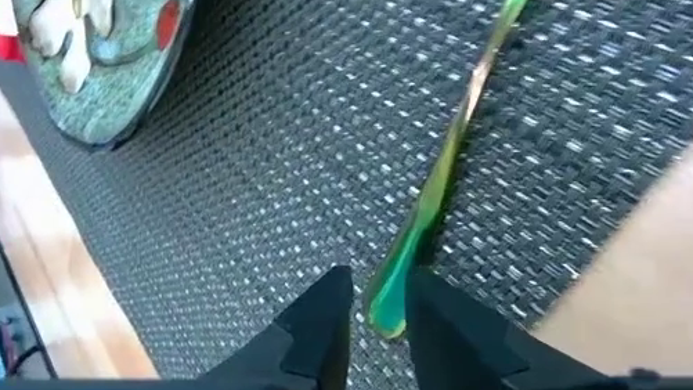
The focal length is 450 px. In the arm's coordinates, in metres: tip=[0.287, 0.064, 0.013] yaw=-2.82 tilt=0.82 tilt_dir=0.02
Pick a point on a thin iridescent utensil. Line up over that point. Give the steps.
Thin iridescent utensil: pixel (386, 288)
Going straight down, the gripper lands at: (435, 278)
Gap right in the image ~ -0.015 m
Gap up in the image ~ -0.006 m
Image right, in the arm's axes = (cos(yaw), sin(yaw)) = (cos(-2.82), sin(-2.82)) = (-0.949, -0.316)
Image up, in the arm's axes = (-sin(yaw), cos(yaw)) = (0.316, -0.949)
Move = gap right * image right + gap up * image up = -0.015 * (-0.949, -0.316) + (-0.006) * (0.316, -0.949) = (0.012, 0.010) m
Target = tip + move = (0.287, 0.064) + (0.012, 0.010) = (0.299, 0.074) m
Length of the move = sqrt(0.012**2 + 0.010**2) = 0.016 m
Lined up before moving (within 0.02 m)? 0.016 < 0.02, so yes
